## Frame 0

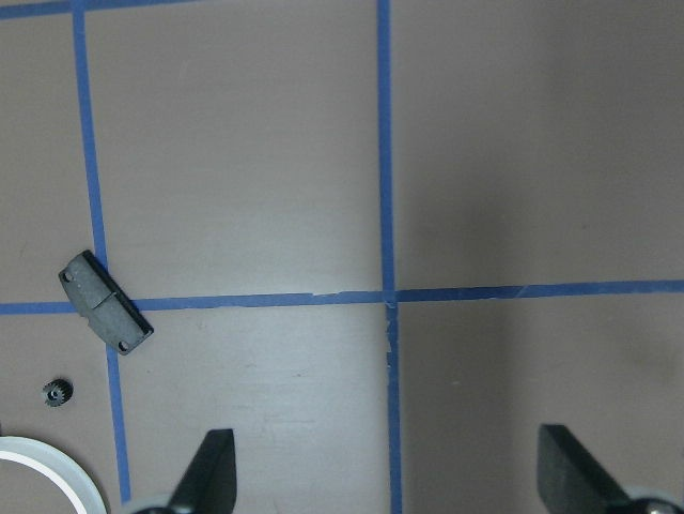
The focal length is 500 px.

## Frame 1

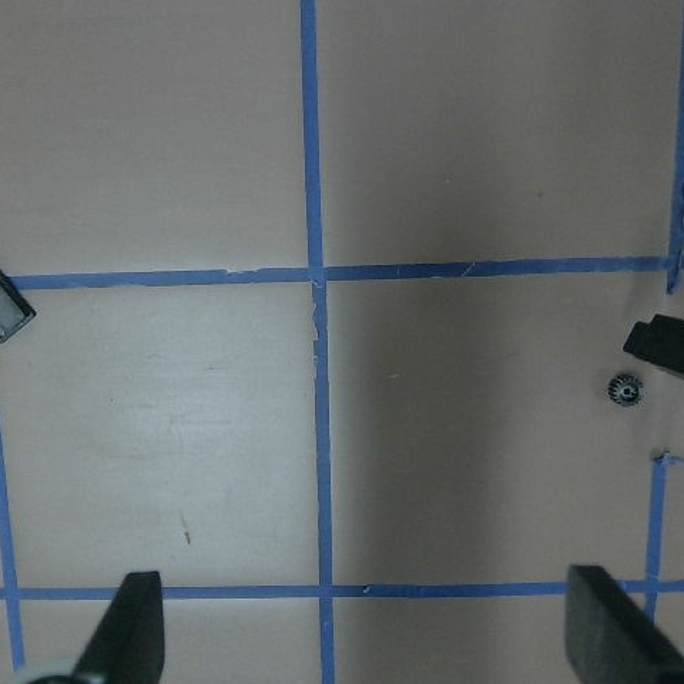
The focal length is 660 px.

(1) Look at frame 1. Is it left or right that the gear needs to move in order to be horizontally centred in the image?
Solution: left
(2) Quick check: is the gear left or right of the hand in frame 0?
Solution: left
